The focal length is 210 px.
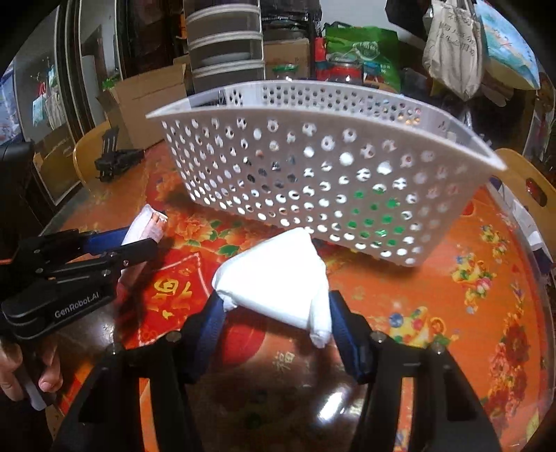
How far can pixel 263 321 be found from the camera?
15.0 cm

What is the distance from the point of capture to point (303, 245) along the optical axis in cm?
12.8

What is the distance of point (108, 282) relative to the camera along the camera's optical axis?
10.0cm

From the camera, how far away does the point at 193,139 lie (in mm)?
154

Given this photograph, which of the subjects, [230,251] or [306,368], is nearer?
[306,368]

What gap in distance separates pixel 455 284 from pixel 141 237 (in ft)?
0.964

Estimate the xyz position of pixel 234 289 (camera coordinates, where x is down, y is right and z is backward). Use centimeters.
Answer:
(2.7, -2.2, -11.4)

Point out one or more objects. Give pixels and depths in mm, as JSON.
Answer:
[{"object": "roll", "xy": [146, 222], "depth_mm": 159}]

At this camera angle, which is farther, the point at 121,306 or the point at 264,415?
the point at 121,306

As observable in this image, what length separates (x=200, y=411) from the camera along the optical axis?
103 mm

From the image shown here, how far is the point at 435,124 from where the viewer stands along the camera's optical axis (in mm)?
185

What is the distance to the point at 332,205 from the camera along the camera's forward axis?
0.476 feet

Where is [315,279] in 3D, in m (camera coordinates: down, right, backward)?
(0.023, 0.023, -0.118)

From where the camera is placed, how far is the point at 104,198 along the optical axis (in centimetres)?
29.8

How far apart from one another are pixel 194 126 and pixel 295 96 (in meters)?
0.202

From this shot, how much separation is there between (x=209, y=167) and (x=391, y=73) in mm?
1069

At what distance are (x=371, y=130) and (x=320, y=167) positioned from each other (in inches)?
1.65
